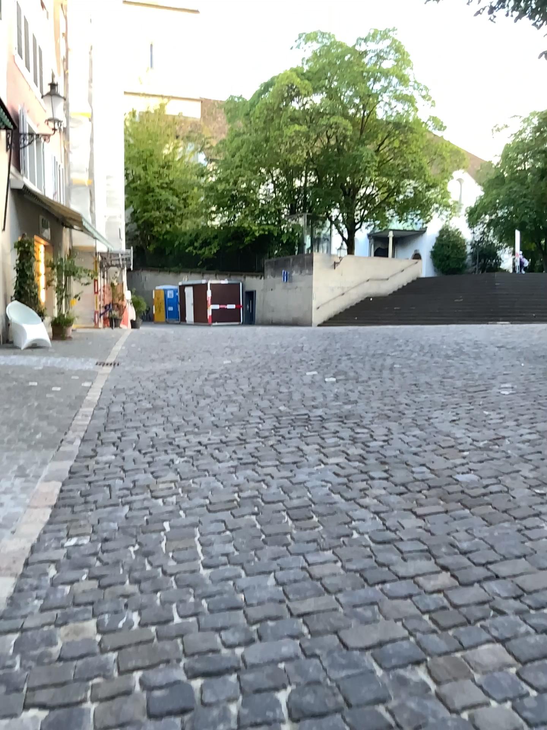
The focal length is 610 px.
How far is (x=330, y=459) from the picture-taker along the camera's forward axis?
4434mm

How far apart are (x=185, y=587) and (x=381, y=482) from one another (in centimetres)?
168

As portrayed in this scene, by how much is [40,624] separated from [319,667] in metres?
1.09

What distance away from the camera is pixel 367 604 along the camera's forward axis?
2445 mm

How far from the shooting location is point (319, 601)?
2.47 m

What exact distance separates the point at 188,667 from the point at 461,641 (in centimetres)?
98

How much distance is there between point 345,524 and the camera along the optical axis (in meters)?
3.24

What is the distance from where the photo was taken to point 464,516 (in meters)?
3.30

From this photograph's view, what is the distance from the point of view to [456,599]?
2475mm

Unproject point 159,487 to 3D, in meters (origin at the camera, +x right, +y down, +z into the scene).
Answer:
(-0.73, 0.84, 3.91)

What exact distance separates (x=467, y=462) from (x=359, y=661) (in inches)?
94.5

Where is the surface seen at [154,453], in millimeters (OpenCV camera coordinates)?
(-915, 744, 4699)

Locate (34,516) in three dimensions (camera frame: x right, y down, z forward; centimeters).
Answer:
(-136, 91, 347)

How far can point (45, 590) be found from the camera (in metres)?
2.61

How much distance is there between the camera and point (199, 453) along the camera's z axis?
467 cm

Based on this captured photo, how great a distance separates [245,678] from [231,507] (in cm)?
155

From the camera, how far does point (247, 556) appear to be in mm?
2912
